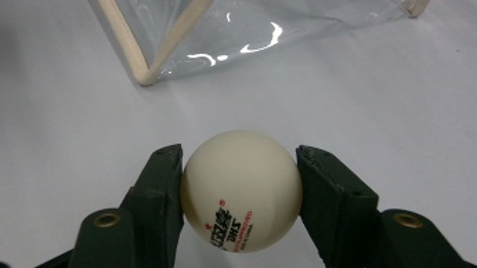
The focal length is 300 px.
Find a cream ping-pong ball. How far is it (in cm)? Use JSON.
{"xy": [241, 178], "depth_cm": 7.0}
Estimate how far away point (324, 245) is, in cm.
7.6
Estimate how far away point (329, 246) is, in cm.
7.3
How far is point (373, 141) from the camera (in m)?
0.187
